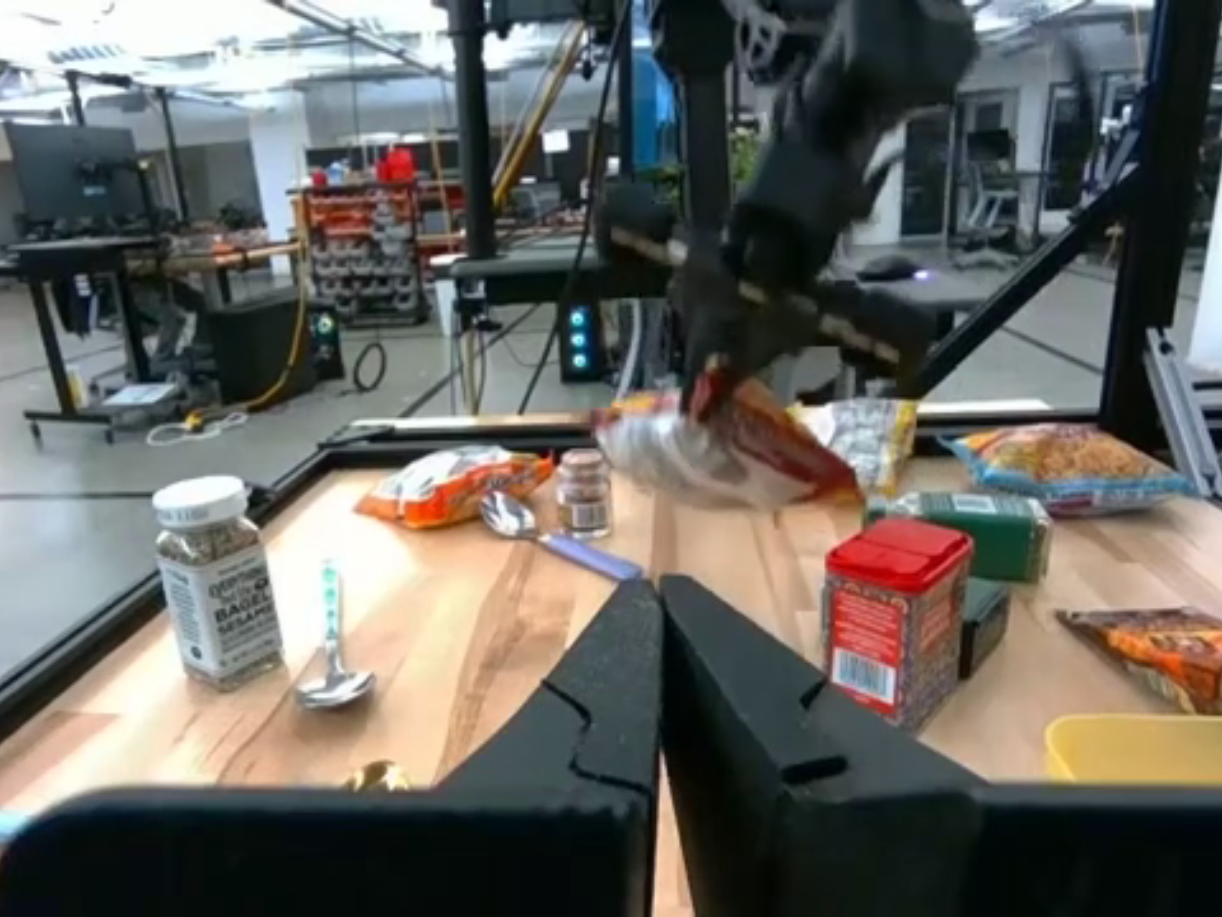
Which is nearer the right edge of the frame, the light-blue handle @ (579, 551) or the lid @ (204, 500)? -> the light-blue handle
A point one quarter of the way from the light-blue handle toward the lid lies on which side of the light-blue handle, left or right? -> left
